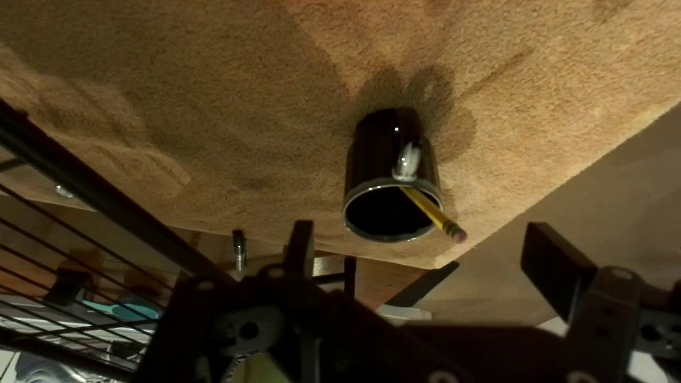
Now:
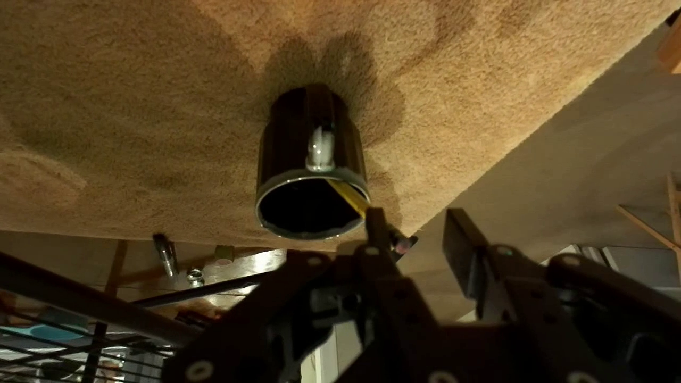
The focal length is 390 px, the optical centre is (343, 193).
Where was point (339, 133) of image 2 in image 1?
[424, 149]
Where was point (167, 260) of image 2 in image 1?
[239, 255]
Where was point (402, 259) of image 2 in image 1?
[440, 283]
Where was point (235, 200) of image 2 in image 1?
[310, 205]
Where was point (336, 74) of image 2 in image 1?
[418, 99]
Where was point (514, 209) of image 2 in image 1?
hidden
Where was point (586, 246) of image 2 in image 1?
hidden
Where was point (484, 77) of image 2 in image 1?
[552, 108]
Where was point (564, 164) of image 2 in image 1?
[619, 199]
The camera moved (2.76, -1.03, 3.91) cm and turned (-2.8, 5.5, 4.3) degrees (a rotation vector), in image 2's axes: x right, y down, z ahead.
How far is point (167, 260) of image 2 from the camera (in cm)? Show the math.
Match in image 1: (239, 255)
Lens distortion: small
With the camera's turn undone = (239, 255) rotated by (2.8, -5.5, -4.3) degrees = (203, 246)
Parallax in x = 203 − 167 = 36 px
Pixels from centre = 203 − 343 = -140 px
Depth = (focal length × move right − pixels from centre × move ahead) ÷ parallax = (390 × 2.76 − (-140) × 3.91) ÷ 36 = (1076.4 − (-547.4)) ÷ 36 = 1623.8 ÷ 36 = 45.1 cm
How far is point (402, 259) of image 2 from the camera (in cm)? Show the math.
Match in image 1: (440, 283)
Lens distortion: small
With the camera's turn undone = (440, 283) rotated by (2.8, -5.5, -4.3) degrees = (406, 256)
Parallax in x = 406 − 402 = 4 px, too small to triangulate
Depth ≈ 218.5 cm
